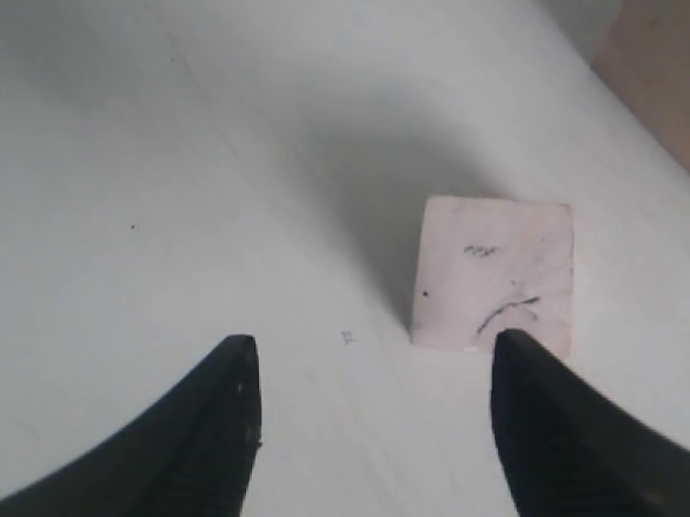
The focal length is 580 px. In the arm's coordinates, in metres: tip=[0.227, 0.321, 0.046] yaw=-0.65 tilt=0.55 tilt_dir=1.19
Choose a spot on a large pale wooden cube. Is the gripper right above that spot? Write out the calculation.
Large pale wooden cube: at (495, 259)
Spot straight below the gripper: (404, 354)
Error right in the image ≈ 0.027 m
Error up in the image ≈ 0.027 m
Image right, in the arm's axes = (cos(yaw), sin(yaw)) = (cos(-0.65), sin(-0.65)) = (0.796, -0.605)
Image up, in the arm's axes = (-sin(yaw), cos(yaw)) = (0.605, 0.796)
Move = error right × image right + error up × image up = 0.027 × (0.796, -0.605) + 0.027 × (0.605, 0.796) = (0.038, 0.005) m
Goal = tip + move = (0.227, 0.321) + (0.038, 0.005) = (0.265, 0.326) m
Distance to move = √(0.038² + 0.005²) = 0.038 m
Lined up (within 0.02 m)? 0.038 ≥ 0.02, so no
